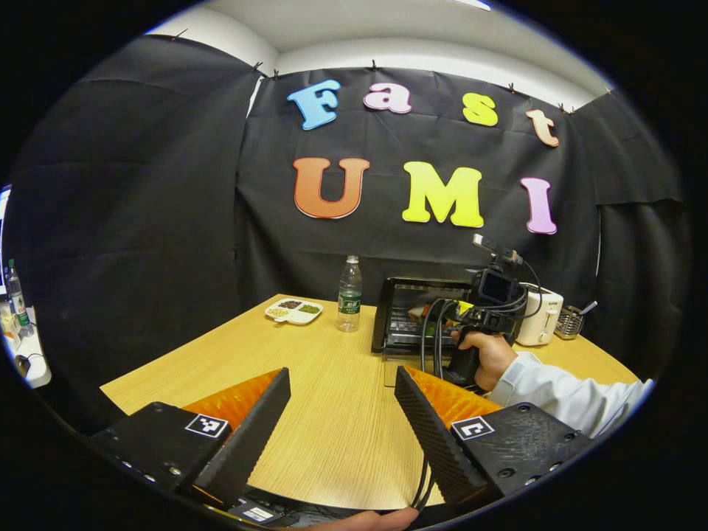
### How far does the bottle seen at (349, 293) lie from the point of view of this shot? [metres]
0.577

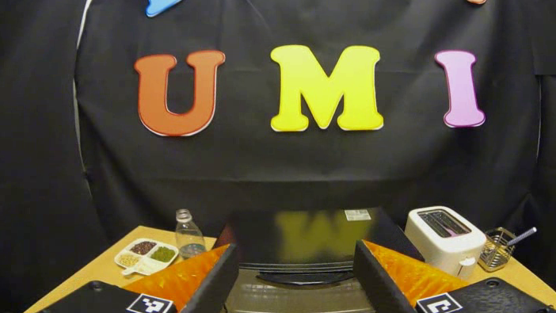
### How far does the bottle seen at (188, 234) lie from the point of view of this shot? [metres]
0.449

